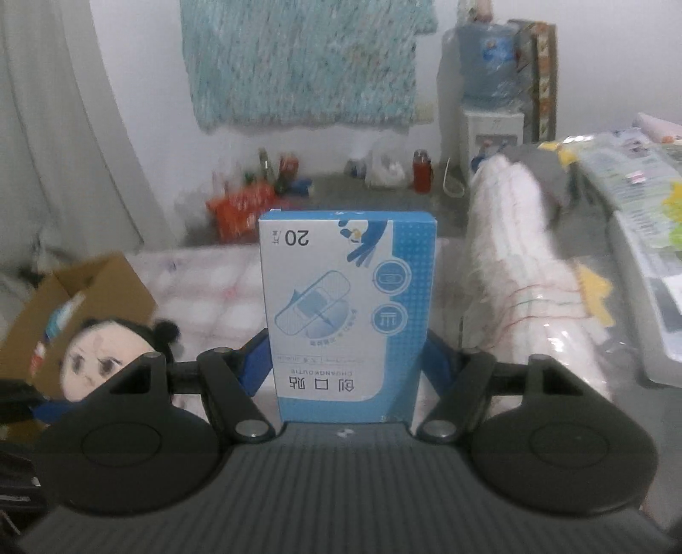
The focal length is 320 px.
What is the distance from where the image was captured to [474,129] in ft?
4.03

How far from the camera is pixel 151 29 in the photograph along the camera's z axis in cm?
109.8

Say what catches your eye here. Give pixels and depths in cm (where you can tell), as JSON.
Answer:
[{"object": "doll", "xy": [106, 358], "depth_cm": 24.8}, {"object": "blue-and-white plaster box", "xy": [348, 315], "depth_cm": 10.8}, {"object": "white fluffy blanket", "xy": [519, 264], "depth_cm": 20.8}, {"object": "cardboard box", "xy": [85, 290]}]

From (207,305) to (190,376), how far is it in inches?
15.66

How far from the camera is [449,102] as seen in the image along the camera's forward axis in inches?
54.57

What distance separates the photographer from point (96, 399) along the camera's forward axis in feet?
0.17

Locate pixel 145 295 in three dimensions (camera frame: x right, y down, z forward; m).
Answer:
(-0.328, 0.057, 0.452)

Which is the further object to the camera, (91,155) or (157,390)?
(91,155)

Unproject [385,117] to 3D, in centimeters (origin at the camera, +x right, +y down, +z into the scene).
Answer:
(21.0, -73.4, 149.6)

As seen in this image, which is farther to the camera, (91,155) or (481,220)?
(91,155)

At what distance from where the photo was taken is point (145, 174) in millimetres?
1285

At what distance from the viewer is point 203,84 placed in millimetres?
1486

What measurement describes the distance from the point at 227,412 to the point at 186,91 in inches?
77.10

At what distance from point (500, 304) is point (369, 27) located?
1.53m

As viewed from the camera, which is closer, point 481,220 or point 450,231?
point 481,220

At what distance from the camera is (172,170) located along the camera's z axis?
57.55 inches

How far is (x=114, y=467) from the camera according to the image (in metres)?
0.04

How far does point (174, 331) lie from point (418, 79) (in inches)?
59.62
